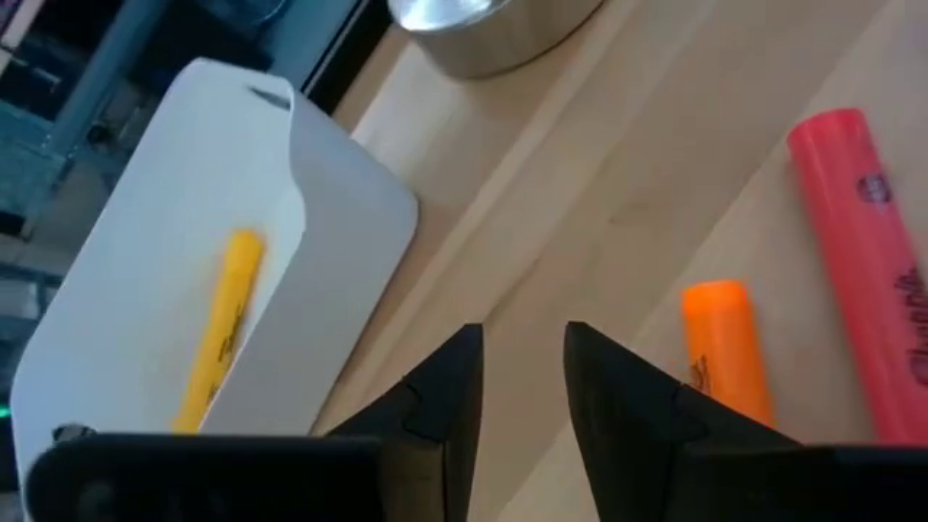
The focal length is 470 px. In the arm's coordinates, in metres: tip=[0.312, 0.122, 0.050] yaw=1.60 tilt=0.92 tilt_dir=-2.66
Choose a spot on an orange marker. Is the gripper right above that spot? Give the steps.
Orange marker: pixel (731, 355)
Where the gripper would land: (590, 390)
Error right in the picture ≈ 0.044 m
Error up in the picture ≈ 0.003 m
Picture right, in the arm's axes = (cos(yaw), sin(yaw)) = (cos(1.60), sin(1.60)) = (-0.029, 1.000)
Picture up, in the arm's axes = (-sin(yaw), cos(yaw)) = (-1.000, -0.029)
Move = error right × picture right + error up × picture up = 0.044 × (-0.029, 1.000) + 0.003 × (-1.000, -0.029) = (-0.004, 0.044) m
New position = tip + move = (0.312, 0.122) + (-0.004, 0.044) = (0.308, 0.166) m
Length of the move = √((-0.004)² + 0.044²) = 0.044 m
Lined up (within 0.02 m)? 0.044 ≥ 0.02, so no
